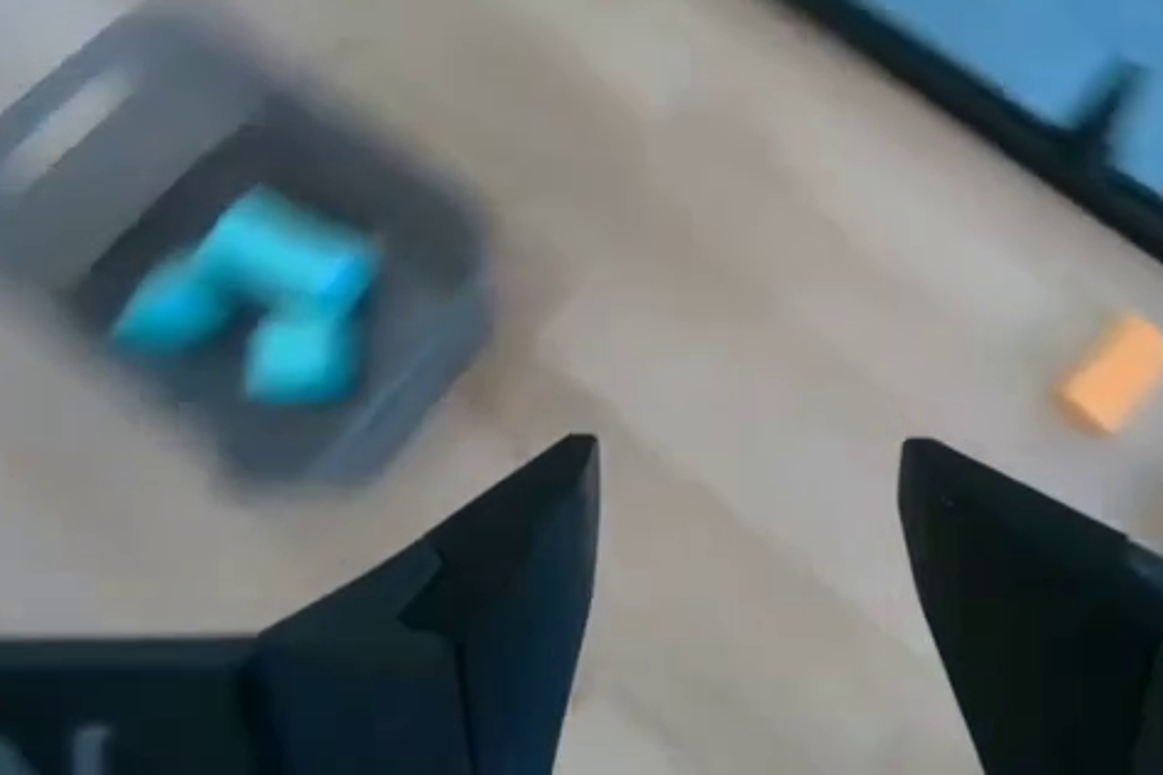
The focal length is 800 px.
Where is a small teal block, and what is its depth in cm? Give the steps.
Position in the image: (300, 369)
Edge pixels: (301, 310), (301, 403)
Apparent size = 403 - 310 = 93 px
Real size ≈ 4.2 cm
Depth = focal length · real size / apparent size = 800 · 4.2 / 93 = 36.1 cm
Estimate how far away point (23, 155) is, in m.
0.326
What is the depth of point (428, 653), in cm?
5.4
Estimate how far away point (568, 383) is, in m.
0.381
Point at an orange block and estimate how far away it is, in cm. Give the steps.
Position in the image: (1112, 383)
Edge pixels: (1079, 420), (1158, 330)
Apparent size = √((1158 - 1079)² + (420 - 330)²) = 120 px
Real size ≈ 5.8 cm
Depth = focal length · real size / apparent size = 800 · 5.8 / 120 = 38.7 cm
